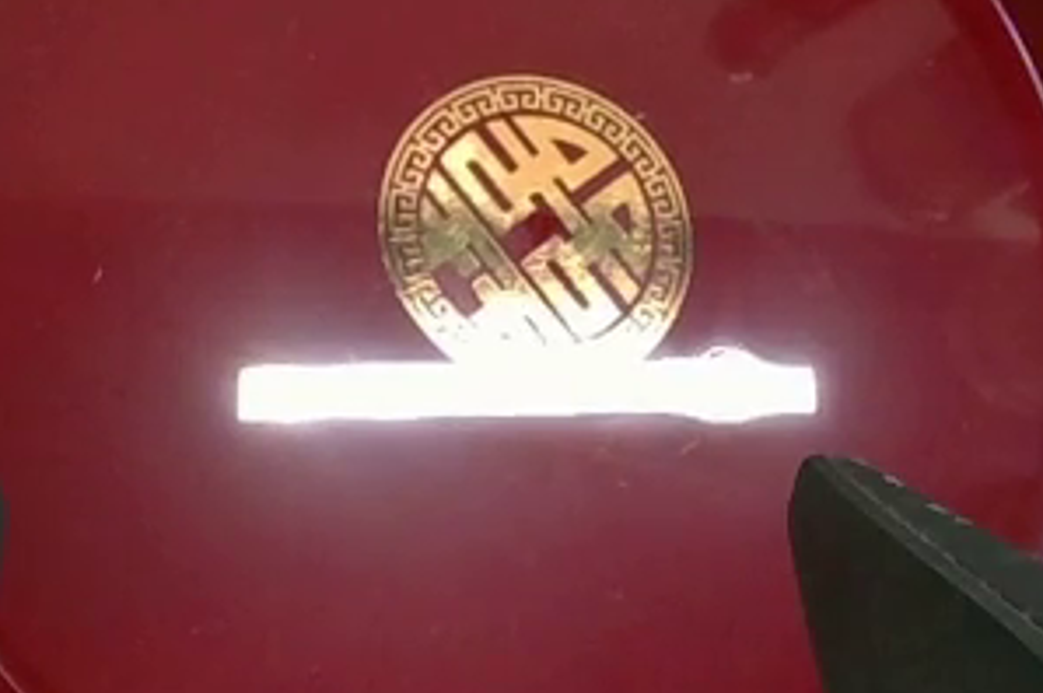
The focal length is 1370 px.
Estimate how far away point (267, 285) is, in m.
0.280
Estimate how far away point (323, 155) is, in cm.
28.9
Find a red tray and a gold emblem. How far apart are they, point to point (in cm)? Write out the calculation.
Red tray: pixel (407, 99), depth ≈ 29.7 cm
Gold emblem: pixel (533, 204), depth ≈ 29.8 cm
Gap in the image plane ≈ 3.6 cm
Depth gap = 29.8 - 29.7 = 0.1 cm
Total distance = √(gap in the image plane² + depth gap²) = √(3.6² + 0.1²) = 3.6 cm
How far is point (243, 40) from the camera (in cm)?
29.2
